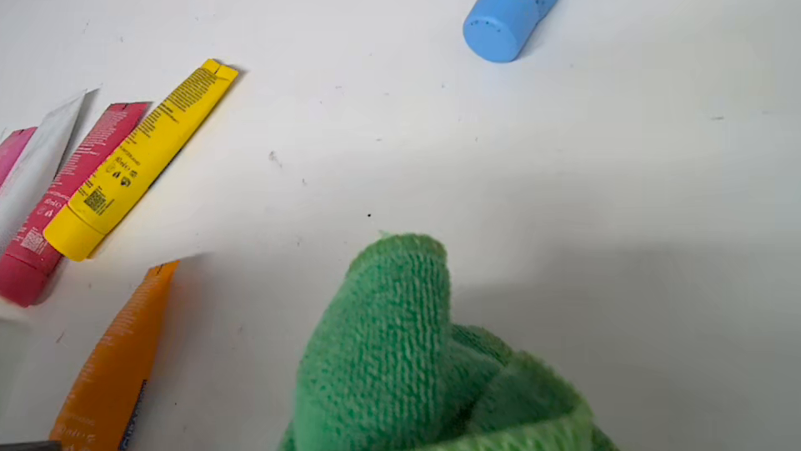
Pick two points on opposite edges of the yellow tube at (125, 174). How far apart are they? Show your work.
Actual span ≈ 13.4 cm
Edge pixels: (58, 249), (226, 65)
Span in pixels = √((226 − 58)² + (249 − 65)²) = 249 px
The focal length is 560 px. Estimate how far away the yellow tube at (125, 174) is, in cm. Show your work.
Depth = focal length × actual span / span in pixels = 560 × 13.4 / 249 = 30.1 cm
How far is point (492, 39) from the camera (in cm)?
22.6
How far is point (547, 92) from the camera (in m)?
0.217
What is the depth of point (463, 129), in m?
0.229
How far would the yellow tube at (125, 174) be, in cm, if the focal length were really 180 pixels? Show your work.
Depth = focal length × actual span / span in pixels = 180 × 13.4 / 249 = 9.7 cm
